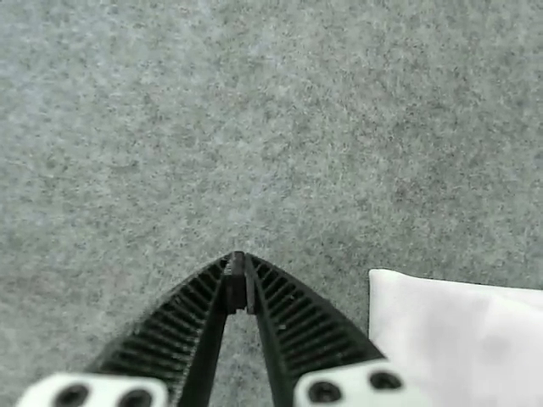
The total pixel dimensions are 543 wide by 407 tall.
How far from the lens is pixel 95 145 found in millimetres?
154

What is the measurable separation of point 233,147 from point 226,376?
0.294 feet

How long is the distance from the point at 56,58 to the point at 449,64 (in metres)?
0.167

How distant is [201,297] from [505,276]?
0.133 m

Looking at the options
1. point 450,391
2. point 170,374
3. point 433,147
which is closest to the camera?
point 170,374

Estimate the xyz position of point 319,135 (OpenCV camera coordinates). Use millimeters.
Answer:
(24, -27, 163)

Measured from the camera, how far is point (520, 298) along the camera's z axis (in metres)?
0.158

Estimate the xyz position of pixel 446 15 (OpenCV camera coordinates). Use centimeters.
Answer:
(8.3, -8.3, 17.4)

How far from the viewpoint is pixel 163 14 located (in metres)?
0.162

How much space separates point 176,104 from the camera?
15.8 cm

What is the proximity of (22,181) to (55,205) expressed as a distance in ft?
0.051

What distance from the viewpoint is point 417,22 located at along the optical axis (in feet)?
0.566

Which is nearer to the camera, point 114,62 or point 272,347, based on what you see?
point 272,347

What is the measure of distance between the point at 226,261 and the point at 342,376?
0.060m

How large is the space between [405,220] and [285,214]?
5.1cm

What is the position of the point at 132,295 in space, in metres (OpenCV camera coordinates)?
(-0.050, 0.037, 0.149)

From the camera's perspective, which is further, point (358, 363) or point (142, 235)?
point (142, 235)

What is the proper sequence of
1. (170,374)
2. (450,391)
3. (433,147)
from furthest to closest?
(433,147), (450,391), (170,374)

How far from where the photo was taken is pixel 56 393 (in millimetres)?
70

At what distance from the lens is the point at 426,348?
5.93 inches

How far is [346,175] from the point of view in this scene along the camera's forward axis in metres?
0.162

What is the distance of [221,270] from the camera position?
0.391 feet

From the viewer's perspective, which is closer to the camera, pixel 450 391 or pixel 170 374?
pixel 170 374
